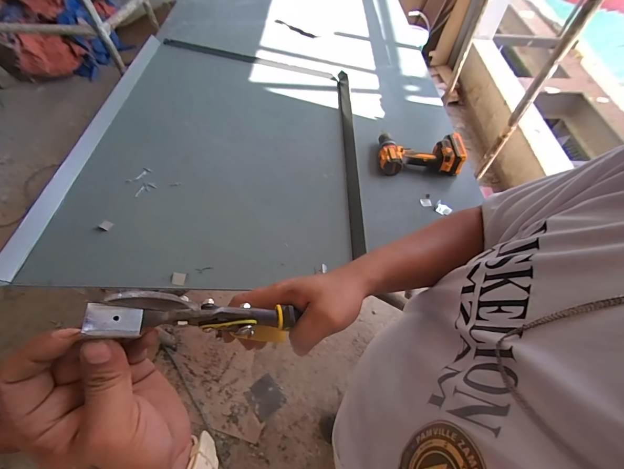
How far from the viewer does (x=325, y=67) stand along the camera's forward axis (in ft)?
3.953

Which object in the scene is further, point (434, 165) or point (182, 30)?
point (182, 30)

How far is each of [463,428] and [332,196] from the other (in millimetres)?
750

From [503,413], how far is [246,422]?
1.303 metres

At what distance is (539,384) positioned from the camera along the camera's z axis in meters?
0.181

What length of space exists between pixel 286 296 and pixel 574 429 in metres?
0.214

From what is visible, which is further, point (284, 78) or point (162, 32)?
point (162, 32)

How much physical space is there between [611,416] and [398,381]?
0.600ft

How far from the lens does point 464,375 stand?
235mm

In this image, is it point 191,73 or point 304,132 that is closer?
point 304,132

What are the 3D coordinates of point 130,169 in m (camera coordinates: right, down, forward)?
(-0.535, -0.191, 0.877)

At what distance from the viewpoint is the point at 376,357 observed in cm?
41.3

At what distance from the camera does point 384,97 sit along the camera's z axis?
3.610 feet

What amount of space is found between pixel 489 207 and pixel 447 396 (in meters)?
0.253

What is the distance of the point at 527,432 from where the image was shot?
0.171 meters

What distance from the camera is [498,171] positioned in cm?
188.8

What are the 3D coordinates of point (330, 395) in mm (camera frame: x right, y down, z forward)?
(82, 704, 1304)

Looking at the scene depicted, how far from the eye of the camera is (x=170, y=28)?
4.699 feet

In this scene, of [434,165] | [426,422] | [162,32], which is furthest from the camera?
[162,32]

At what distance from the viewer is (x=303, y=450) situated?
3.903 feet

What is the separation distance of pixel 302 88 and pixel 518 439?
46.97 inches

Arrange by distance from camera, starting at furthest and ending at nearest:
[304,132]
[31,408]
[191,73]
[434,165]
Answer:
[191,73]
[304,132]
[434,165]
[31,408]

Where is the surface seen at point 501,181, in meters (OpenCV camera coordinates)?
(1.205, -0.339, 1.891)
